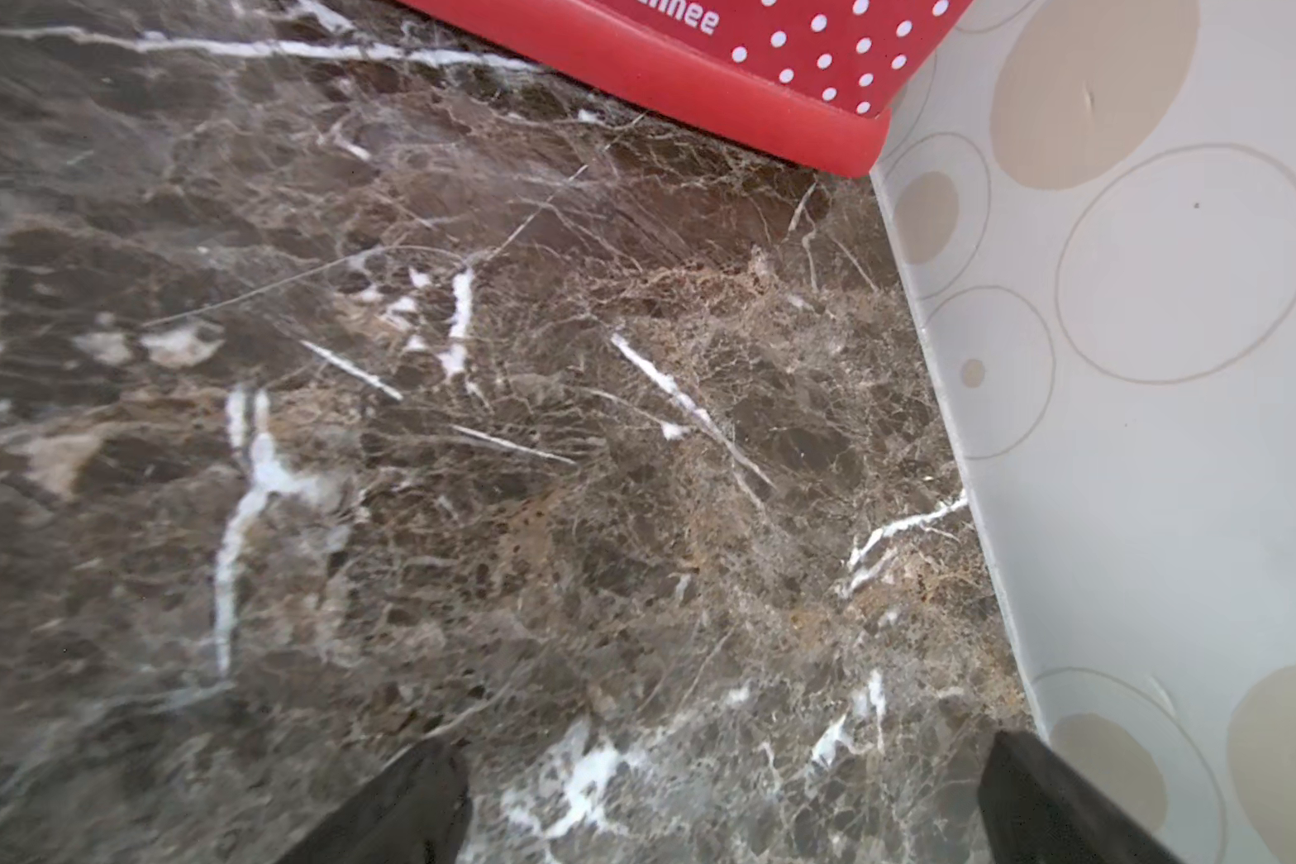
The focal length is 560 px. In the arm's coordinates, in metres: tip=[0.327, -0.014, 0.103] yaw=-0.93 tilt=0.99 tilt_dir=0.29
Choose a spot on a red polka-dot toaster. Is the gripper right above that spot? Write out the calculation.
Red polka-dot toaster: at (707, 31)
Spot straight below the gripper: (590, 744)
Offset right in the picture: about 0.004 m
Offset up in the picture: about 0.243 m
Picture right, in the arm's axes = (cos(yaw), sin(yaw)) = (cos(-0.93), sin(-0.93)) = (0.598, -0.802)
Picture up, in the arm's axes = (-sin(yaw), cos(yaw)) = (0.802, 0.598)
Move = offset right * picture right + offset up * picture up = 0.004 * (0.598, -0.802) + 0.243 * (0.802, 0.598) = (0.197, 0.142) m
Target = tip + move = (0.327, -0.014) + (0.197, 0.142) = (0.524, 0.128) m
Distance to move = sqrt(0.197^2 + 0.142^2) = 0.243 m
Lined up (within 0.02 m)? 0.243 >= 0.02, so no
